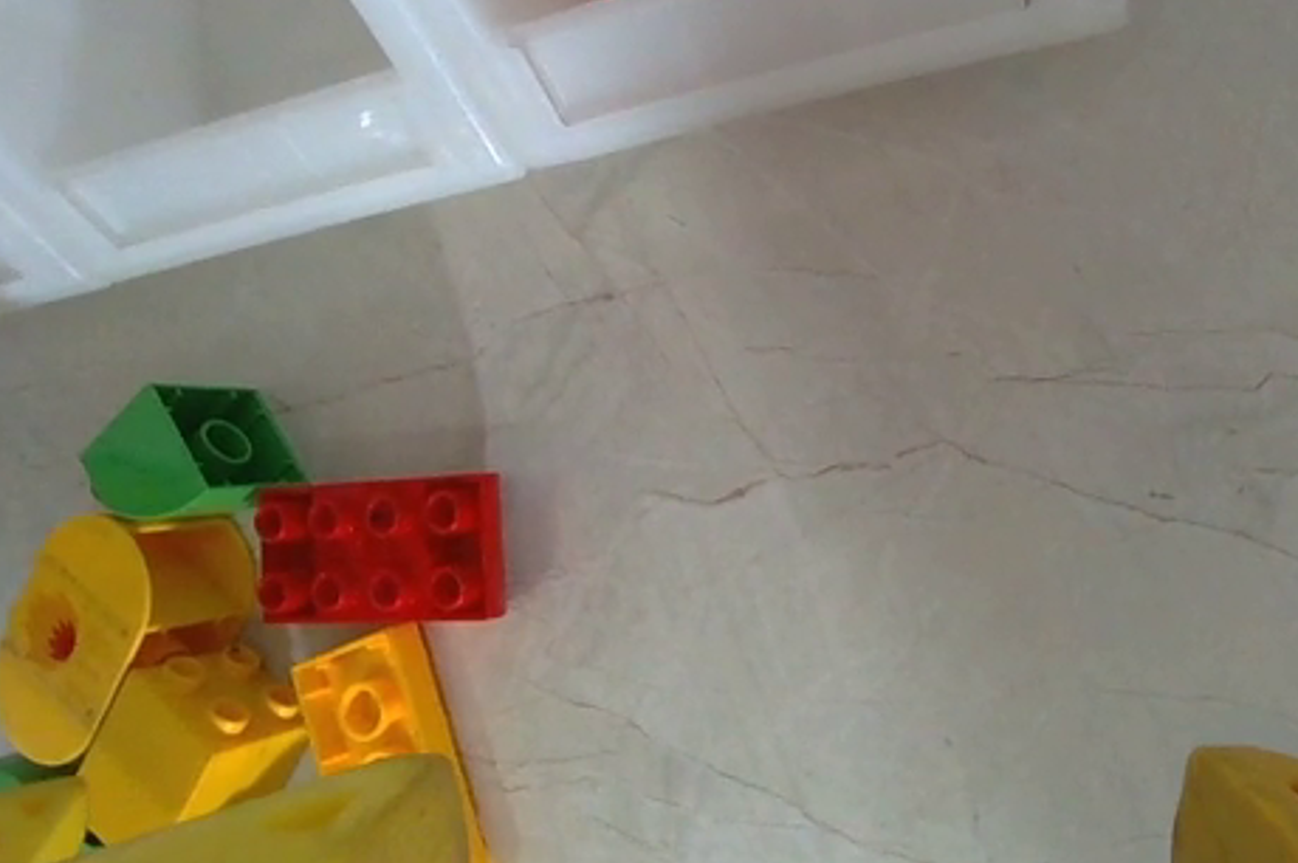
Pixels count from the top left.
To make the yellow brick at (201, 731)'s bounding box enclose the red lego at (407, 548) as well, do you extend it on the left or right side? right
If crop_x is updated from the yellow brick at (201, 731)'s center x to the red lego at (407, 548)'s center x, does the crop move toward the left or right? right
